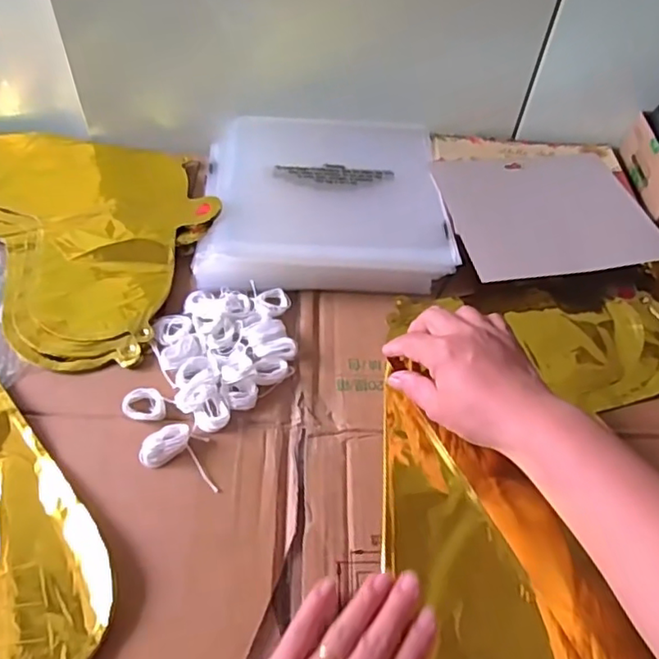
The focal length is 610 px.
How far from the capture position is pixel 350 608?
364 mm

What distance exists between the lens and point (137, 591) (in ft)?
1.23

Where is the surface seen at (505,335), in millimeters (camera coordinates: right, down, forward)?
(127, 4, 436)

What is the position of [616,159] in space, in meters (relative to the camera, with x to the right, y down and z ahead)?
(0.313, -0.185, 0.650)

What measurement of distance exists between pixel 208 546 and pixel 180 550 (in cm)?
1.7

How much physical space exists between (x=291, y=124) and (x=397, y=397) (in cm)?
33.7

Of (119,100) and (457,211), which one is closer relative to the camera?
(457,211)

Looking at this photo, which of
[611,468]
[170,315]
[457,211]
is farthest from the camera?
[457,211]

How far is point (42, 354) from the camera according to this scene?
0.47 m

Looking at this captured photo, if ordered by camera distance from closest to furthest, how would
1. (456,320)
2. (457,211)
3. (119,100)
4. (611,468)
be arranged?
1. (611,468)
2. (456,320)
3. (457,211)
4. (119,100)

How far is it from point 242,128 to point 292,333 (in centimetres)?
25.5

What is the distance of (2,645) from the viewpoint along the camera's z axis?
0.35 m

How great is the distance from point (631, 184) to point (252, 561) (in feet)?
1.73

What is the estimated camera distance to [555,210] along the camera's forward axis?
0.59 meters

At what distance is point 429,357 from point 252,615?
19.9cm

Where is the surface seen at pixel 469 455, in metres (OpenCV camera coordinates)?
(0.105, 0.094, 0.458)

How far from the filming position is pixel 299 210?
55.5 centimetres

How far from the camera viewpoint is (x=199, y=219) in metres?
0.55

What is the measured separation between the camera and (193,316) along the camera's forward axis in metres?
0.51

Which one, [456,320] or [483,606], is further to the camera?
[456,320]

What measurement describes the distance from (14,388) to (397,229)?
1.107 feet

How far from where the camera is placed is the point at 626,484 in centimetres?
33.0

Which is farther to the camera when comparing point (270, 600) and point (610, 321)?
point (610, 321)
